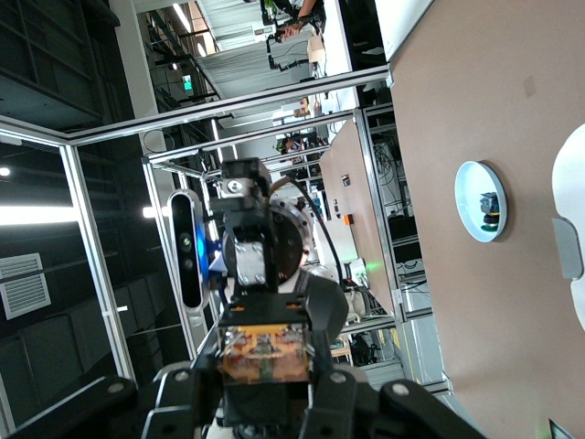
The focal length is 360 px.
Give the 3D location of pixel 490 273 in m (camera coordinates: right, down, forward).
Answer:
(0.463, 0.125, 0.832)

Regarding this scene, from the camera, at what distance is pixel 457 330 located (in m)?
1.10

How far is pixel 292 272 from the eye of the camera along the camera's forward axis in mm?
264

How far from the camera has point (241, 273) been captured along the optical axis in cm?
20.9

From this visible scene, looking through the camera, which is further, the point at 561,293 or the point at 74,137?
the point at 74,137

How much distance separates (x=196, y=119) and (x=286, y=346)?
1.24m

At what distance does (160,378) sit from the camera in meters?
0.12

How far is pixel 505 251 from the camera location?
0.75 meters

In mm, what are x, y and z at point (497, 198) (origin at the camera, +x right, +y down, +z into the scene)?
(409, -47, 708)

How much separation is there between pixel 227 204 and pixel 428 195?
1024 millimetres

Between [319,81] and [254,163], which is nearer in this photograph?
[254,163]

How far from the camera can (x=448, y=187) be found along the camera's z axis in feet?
3.14

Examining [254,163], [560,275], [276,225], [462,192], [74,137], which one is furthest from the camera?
[74,137]

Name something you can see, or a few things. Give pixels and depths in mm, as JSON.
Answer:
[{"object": "switch", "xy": [266, 355], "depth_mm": 125}]

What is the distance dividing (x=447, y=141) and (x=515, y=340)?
499 mm

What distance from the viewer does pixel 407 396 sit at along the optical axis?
10.4 cm

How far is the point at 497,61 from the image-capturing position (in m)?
0.64

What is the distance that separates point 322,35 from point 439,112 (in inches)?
69.57
